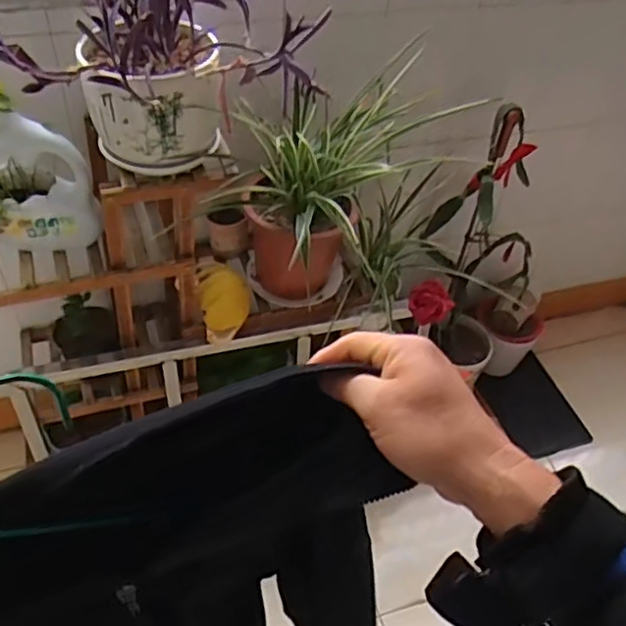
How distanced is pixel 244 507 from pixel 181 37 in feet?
2.56

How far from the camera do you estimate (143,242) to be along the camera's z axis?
120.5 centimetres

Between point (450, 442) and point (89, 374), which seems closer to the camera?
point (450, 442)

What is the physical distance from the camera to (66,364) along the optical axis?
157.8 centimetres

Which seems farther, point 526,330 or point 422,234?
point 526,330

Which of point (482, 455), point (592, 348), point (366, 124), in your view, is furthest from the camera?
point (592, 348)

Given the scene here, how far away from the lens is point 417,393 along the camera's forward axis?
0.35 m

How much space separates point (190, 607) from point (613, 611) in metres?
0.27

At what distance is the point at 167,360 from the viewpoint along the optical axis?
1.34 m

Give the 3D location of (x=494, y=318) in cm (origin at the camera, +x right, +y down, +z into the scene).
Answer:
(51.4, 1.5, 185.7)

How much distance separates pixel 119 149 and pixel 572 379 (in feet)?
5.55

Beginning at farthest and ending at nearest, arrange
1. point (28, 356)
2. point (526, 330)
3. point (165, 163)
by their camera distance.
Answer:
point (526, 330) > point (28, 356) > point (165, 163)

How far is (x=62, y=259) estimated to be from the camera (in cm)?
118.8

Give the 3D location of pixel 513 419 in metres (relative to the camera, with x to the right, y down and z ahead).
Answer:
(0.630, 0.334, 2.056)

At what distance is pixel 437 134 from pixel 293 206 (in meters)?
0.54

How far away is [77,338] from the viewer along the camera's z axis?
129.4cm

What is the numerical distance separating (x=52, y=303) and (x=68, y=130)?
47.2 cm

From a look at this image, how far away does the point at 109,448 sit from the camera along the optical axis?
0.35 m

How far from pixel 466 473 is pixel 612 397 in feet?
6.59

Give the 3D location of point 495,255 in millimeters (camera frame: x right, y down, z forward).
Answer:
(471, -149, 1695)

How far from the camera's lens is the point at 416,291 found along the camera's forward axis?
1420 mm

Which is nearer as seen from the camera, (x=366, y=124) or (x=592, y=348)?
(x=366, y=124)

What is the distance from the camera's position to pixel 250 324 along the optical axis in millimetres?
1373
